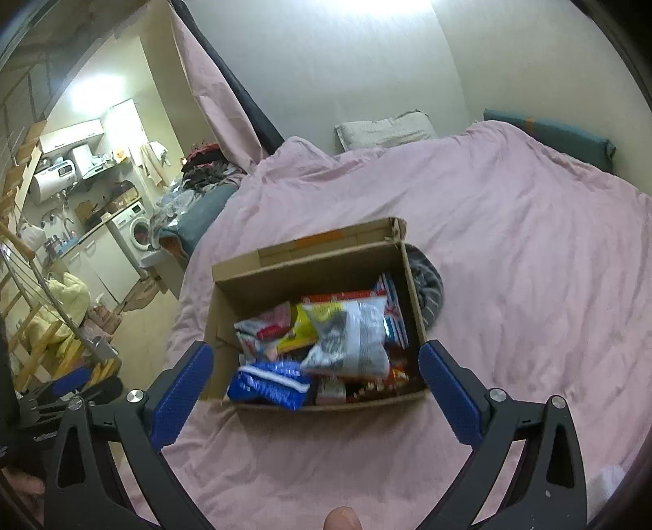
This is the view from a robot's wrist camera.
Query: Please give distance of pixel 284,356 from pixel 211,239. (Unit: cm) A rough figure will do.
Result: 45cm
Query: Need depth of pixel 164,228 from the camera. (Unit: cm) A rough figure will do.
Result: 56cm
Query: Of pixel 453,175 and pixel 434,336, is the latter farther from the camera?
Result: No
